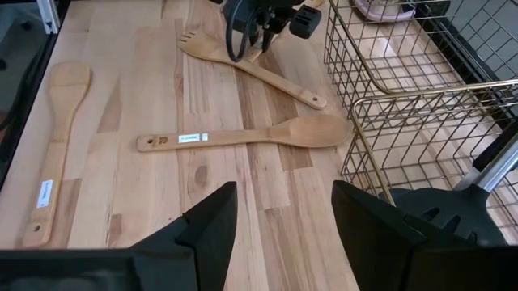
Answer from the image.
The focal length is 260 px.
- Shift the hand to face the white sticker seen at column 45, row 190: how much over and up or down?
a) left: 28cm, down: 11cm
b) right: 28cm, down: 11cm
c) left: 28cm, up: 11cm
d) right: 28cm, up: 11cm
- a
- With respect to the gripper, is the thick black grip seen at column 484, row 158 located on the left or on the right?
a) right
b) left
- a
- How deep is the white sticker seen at column 45, row 190 relative to the fingertips, in the gripper's pointing direction?
a) 12cm
b) 48cm
c) 30cm
d) 19cm
- d
- remaining end effector advance to the thick black grip seen at column 484, row 158?
a) 10cm
b) 20cm
c) 5cm
d) 3cm
- b
